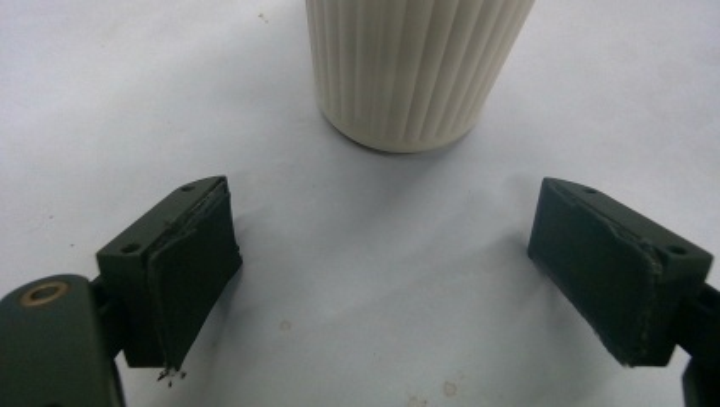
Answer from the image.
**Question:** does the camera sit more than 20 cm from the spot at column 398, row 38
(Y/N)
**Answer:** N

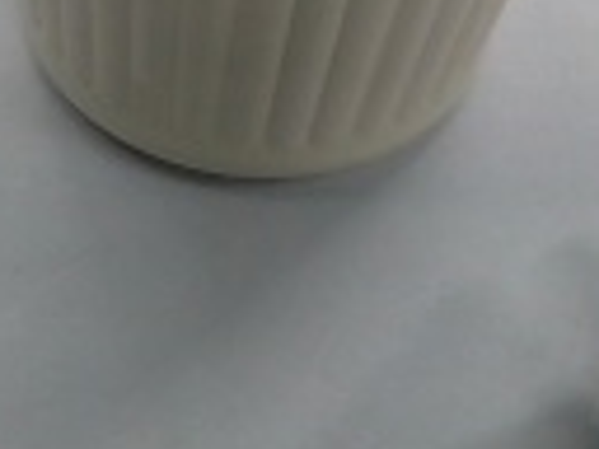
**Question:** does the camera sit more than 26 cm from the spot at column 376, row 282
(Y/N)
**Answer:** N

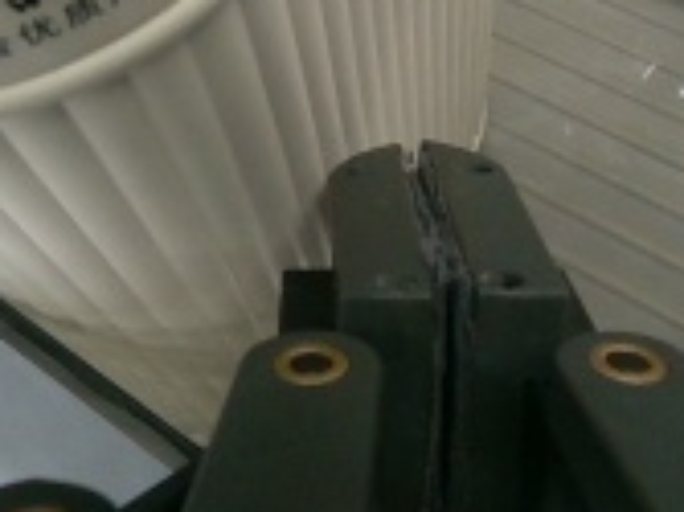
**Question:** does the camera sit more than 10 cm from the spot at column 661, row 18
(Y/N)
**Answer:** Y

